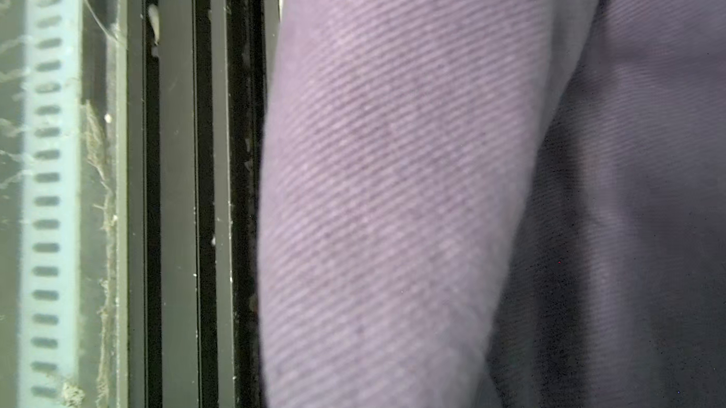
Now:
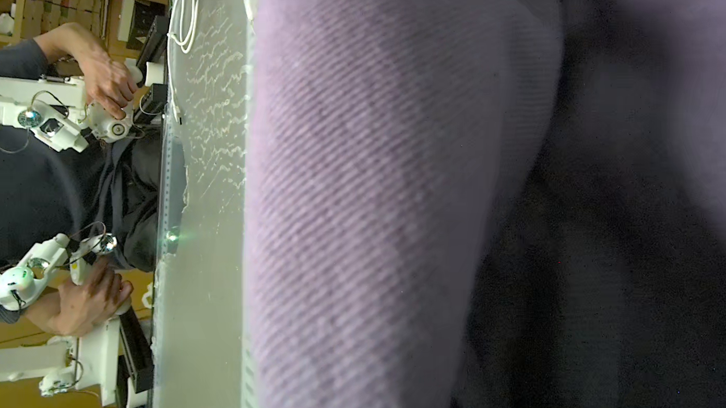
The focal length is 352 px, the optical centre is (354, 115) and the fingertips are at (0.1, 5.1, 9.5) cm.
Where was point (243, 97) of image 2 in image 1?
[18, 39]
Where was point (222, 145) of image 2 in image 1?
out of view
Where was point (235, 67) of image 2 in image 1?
out of view
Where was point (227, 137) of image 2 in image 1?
out of view
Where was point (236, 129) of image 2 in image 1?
out of view
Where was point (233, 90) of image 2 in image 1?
out of view
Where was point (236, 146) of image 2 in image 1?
out of view
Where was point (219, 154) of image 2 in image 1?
out of view
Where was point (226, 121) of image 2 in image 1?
out of view
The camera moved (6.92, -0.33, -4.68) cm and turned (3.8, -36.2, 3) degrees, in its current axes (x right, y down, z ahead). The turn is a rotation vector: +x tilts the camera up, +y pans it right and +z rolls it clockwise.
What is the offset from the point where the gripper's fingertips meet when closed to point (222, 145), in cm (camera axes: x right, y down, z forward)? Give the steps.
Same point in image 1: out of view, so can't triangulate
Depth by eye ≈ 33.1 cm
Right of the camera ≈ -12.5 cm
Down from the camera ≈ 2.6 cm
From the fingertips = (right, down, depth) − fingertips = (-12.5, 2.6, 33.1) − (0.1, 5.1, 9.5) = (-12.6, -2.5, 23.6) cm
If I closed now, would that point be between the fingertips? no
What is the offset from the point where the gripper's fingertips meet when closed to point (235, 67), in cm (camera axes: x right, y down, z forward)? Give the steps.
Same point in image 1: out of view, so can't triangulate
Depth by eye ≈ 31.8 cm
Right of the camera ≈ -10.8 cm
Down from the camera ≈ -4.1 cm
From the fingertips = (right, down, depth) − fingertips = (-10.8, -4.1, 31.8) − (0.1, 5.1, 9.5) = (-10.9, -9.2, 22.3) cm
If I closed now, would that point be between the fingertips? no
